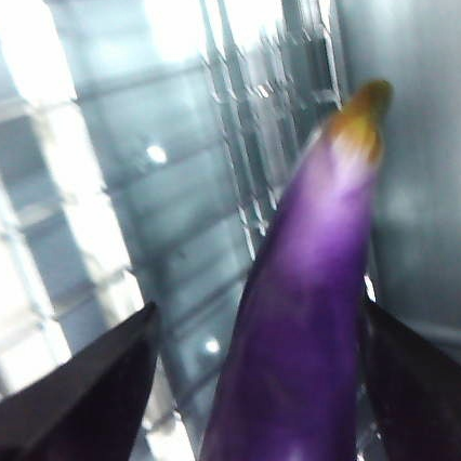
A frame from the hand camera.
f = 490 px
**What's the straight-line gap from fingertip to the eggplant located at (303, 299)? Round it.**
Close to 2 cm.

